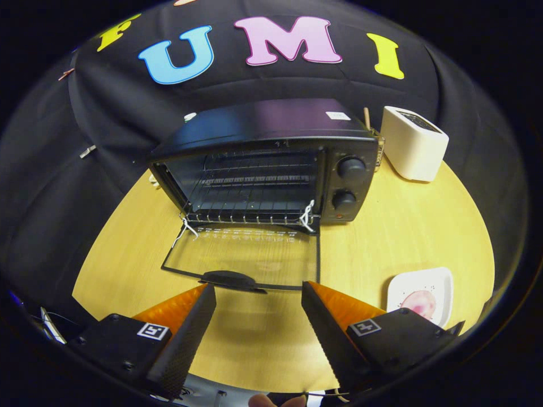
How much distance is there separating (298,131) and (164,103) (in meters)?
0.712

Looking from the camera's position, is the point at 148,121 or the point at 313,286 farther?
the point at 148,121

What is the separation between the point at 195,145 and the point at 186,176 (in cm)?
12.1

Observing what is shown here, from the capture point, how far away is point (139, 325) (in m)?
0.054

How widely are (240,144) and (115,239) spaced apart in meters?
0.482

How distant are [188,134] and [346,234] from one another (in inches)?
13.76

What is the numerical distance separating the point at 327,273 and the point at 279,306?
0.327 ft

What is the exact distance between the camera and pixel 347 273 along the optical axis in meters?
0.270

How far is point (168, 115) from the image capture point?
0.619 metres

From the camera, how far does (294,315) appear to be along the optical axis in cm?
23.3

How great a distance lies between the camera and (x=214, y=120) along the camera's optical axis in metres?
0.296

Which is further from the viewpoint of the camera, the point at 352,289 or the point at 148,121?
the point at 148,121

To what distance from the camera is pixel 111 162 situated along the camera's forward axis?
0.633m

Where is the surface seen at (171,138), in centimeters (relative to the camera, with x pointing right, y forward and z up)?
(-17.3, 27.5, 13.4)

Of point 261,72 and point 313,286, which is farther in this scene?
point 261,72

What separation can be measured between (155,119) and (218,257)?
742mm

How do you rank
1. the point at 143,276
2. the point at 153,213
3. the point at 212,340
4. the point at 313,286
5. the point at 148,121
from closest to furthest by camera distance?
the point at 313,286
the point at 212,340
the point at 143,276
the point at 153,213
the point at 148,121

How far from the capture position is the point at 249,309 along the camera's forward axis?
24.8 centimetres

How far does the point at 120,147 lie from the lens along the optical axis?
0.633m

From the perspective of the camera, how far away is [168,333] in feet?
0.190

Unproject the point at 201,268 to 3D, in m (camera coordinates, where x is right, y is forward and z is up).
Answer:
(-0.128, 0.303, -0.137)

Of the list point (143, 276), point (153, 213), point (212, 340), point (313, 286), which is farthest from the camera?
point (153, 213)

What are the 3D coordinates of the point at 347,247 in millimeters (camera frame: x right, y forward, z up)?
(138, 305, -90)
